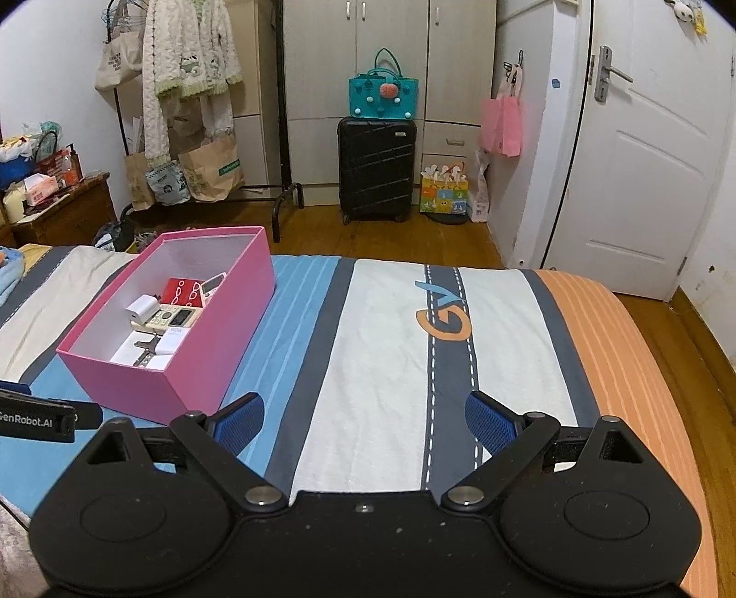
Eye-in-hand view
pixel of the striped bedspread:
column 391, row 350
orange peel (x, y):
no orange peel in this image
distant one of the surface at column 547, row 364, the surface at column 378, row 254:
the surface at column 378, row 254
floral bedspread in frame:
no
